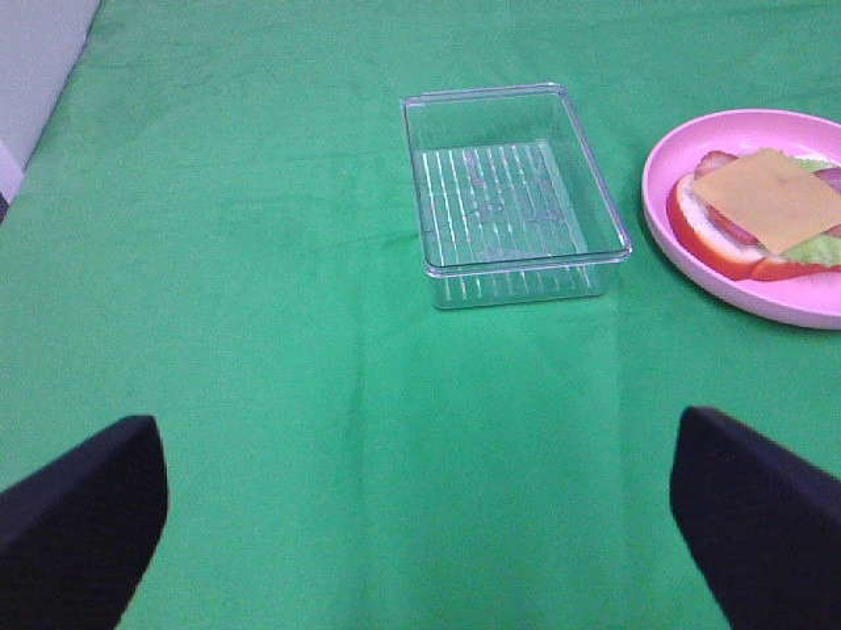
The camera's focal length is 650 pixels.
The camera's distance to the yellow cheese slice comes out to 47.2 cm.
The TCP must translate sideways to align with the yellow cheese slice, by 25.5 cm to the right.
